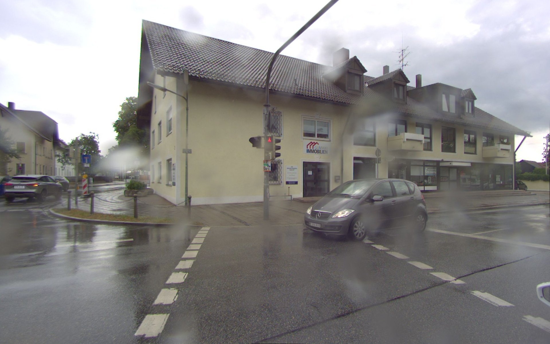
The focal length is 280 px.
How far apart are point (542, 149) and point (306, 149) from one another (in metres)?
40.7

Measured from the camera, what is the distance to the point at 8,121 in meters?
44.4

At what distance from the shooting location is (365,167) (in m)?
20.2

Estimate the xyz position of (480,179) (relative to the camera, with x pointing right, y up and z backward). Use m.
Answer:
(24.00, -0.61, -33.27)

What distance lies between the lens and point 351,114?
64.8ft

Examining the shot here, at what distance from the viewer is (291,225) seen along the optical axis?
55.7 ft

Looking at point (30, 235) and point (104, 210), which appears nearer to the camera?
point (104, 210)

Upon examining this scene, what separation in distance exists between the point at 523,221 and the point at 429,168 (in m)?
14.8

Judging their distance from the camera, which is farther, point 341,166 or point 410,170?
point 410,170

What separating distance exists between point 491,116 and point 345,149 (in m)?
23.7

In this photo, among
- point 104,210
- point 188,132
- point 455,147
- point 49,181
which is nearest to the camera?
point 104,210

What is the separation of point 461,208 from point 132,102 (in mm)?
30777

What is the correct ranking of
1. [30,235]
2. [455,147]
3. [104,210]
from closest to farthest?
[104,210]
[455,147]
[30,235]

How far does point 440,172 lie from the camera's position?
80.9 feet

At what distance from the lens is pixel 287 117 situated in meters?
17.0

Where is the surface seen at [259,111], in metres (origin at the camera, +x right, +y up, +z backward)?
(-0.99, 3.42, -16.11)

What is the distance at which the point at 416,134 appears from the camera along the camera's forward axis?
20713 millimetres

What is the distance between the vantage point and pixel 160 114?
18.2 m

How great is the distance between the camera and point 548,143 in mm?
42653

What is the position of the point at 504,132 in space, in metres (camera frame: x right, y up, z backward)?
(24.39, 4.31, -30.28)

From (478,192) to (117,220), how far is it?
2770 centimetres

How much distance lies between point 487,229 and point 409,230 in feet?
7.95

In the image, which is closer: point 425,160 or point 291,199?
point 291,199
